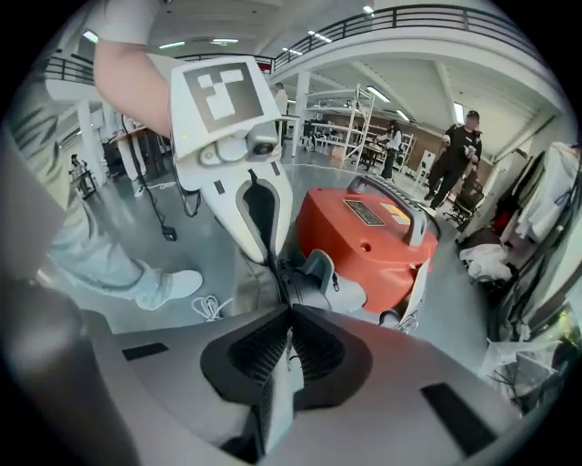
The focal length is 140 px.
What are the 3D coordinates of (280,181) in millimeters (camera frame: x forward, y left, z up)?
(148, 12, 60)

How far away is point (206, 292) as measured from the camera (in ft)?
1.502

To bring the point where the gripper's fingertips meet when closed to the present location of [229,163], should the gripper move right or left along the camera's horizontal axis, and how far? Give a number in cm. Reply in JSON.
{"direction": "left", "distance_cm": 5.1}

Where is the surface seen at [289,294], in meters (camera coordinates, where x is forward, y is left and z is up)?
(0.128, 0.002, -0.059)

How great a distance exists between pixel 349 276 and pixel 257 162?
15.3 centimetres

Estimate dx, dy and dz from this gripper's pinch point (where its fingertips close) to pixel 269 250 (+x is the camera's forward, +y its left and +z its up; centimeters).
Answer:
(4.1, 1.7, 3.5)

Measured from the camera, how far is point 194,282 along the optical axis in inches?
18.33

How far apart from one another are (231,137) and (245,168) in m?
0.031

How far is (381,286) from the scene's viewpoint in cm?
13.2

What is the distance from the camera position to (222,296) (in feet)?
1.502

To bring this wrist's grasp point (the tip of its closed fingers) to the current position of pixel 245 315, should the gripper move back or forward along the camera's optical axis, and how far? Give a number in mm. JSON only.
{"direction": "back", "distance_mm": 23}

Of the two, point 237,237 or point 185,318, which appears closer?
point 237,237

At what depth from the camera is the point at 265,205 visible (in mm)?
154

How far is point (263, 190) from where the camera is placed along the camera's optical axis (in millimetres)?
145

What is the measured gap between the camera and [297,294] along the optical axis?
0.424ft

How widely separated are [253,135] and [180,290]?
589 mm

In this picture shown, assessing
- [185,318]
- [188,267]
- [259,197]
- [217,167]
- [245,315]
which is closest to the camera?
[245,315]

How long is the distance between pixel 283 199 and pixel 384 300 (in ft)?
0.565

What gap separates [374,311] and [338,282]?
0.077 m

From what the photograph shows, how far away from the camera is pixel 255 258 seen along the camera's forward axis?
0.453 ft

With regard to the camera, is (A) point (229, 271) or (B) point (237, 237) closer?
(B) point (237, 237)

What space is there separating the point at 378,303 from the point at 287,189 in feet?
0.582

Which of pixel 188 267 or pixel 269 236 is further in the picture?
pixel 188 267

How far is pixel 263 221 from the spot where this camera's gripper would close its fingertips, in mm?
90

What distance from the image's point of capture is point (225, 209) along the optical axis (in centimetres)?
11.7

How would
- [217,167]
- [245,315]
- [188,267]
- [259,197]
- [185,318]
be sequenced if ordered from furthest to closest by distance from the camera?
[188,267] → [185,318] → [259,197] → [217,167] → [245,315]

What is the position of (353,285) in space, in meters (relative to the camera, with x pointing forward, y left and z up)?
(0.138, -0.068, -0.056)
